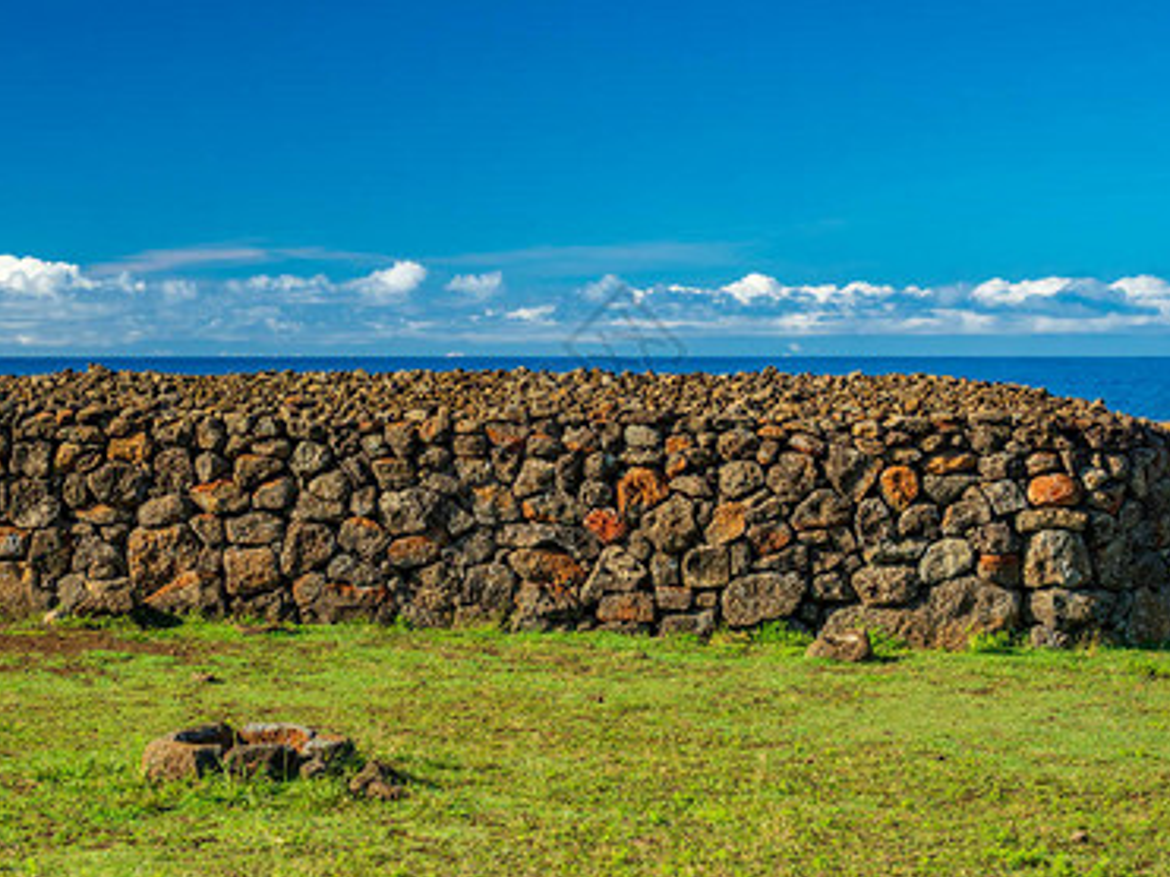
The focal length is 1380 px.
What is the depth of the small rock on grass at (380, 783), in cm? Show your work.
Opposite edges: (347, 781), (406, 788)
True size ≈ 30.3 cm
Size in the image = √((406 - 347)² + (788 - 781)²) = 59 px
Depth = focal length × true size / size in the image = 1380 × 30.3 / 59 = 708.7 cm
